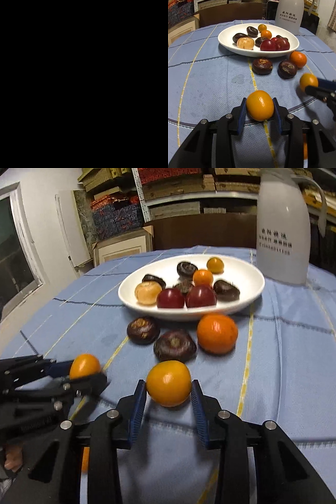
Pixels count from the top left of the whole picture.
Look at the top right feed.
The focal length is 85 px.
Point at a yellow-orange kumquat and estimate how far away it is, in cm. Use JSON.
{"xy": [260, 105], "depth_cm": 9.6}
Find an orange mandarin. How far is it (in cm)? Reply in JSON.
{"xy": [298, 59], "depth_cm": 17.5}
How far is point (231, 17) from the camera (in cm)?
81.0
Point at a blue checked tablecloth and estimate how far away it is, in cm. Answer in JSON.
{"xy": [205, 78], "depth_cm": 15.3}
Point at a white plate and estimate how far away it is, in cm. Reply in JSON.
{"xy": [227, 34], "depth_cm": 25.2}
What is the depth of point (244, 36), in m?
0.202
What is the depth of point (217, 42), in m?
0.253
